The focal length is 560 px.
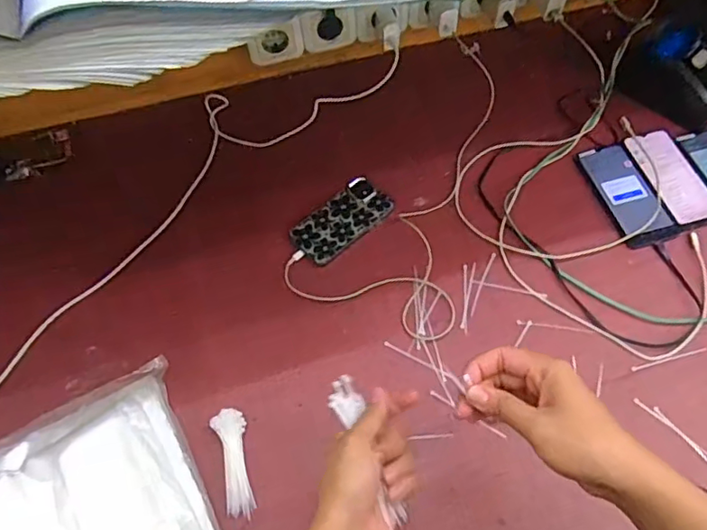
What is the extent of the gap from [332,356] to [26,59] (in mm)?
460

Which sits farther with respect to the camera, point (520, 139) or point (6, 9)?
point (520, 139)

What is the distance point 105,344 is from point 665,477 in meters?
0.62

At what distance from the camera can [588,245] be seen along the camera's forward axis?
75.4 centimetres

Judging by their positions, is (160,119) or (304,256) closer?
(304,256)

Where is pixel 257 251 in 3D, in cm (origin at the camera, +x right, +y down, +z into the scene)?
(-12.8, -1.7, 74.5)

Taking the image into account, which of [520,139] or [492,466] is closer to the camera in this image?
[492,466]

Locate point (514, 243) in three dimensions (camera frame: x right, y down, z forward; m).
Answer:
(0.217, -0.029, 0.755)

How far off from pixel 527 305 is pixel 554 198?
0.592ft

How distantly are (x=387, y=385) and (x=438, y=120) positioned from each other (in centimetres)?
39.1

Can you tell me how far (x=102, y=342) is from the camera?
707mm

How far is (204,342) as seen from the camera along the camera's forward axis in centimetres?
69.5

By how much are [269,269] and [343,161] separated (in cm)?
19.5

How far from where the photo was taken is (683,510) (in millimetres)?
347

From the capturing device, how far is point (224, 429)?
2.030ft

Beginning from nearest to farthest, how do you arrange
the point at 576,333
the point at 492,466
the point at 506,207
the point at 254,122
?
the point at 492,466
the point at 576,333
the point at 506,207
the point at 254,122

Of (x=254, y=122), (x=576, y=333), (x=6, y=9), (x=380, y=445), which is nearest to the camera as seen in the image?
(x=6, y=9)

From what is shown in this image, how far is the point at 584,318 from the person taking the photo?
69.4cm

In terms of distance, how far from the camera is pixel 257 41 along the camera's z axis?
2.678 ft

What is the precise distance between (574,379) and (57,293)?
2.228 feet

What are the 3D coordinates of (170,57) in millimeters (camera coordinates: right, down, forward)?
(-108, -123, 333)

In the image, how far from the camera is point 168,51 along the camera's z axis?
331 mm

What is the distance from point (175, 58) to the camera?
1.090ft
